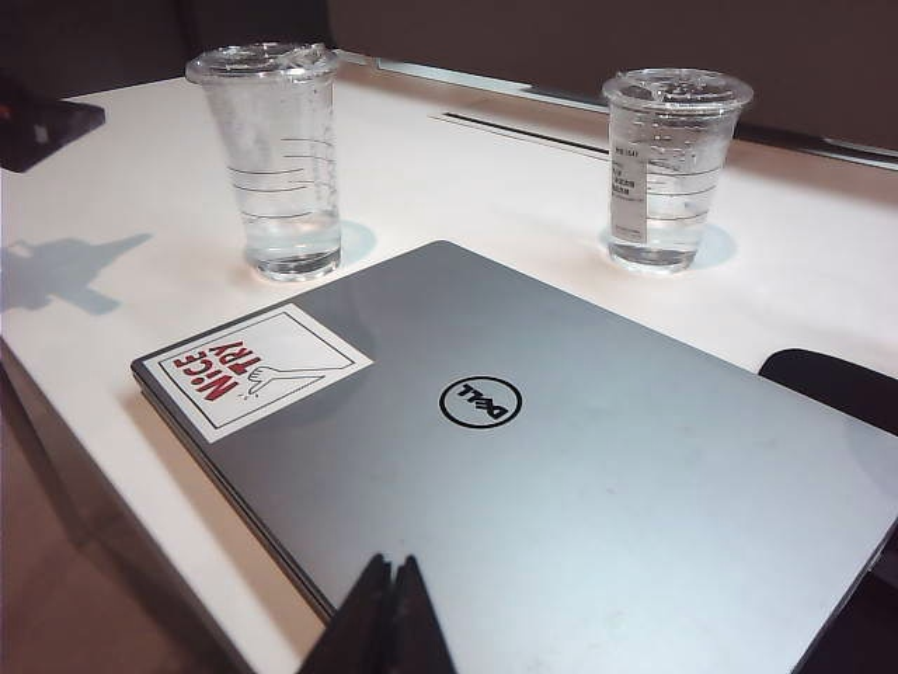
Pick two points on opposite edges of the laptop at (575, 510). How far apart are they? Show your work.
Physical span ≈ 32.3 cm
Edge pixels: (182, 341), (826, 619)
Span in the image = √((826 - 182)² + (619 - 341)²) = 701 px
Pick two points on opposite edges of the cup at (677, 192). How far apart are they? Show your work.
Physical span ≈ 13.4 cm
Edge pixels: (677, 69), (677, 270)
Span in the image = 270 - 69 = 201 px
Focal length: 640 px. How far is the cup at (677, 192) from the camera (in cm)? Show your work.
Distance = focal length · physical span / span in the image = 640 · 13.4 / 201 = 42.7 cm
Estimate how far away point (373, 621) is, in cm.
8.5
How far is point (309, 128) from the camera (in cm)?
39.5
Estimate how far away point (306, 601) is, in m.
0.24
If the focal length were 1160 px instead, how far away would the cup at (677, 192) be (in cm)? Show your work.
Distance = focal length · physical span / span in the image = 1160 · 13.4 / 201 = 77.3 cm
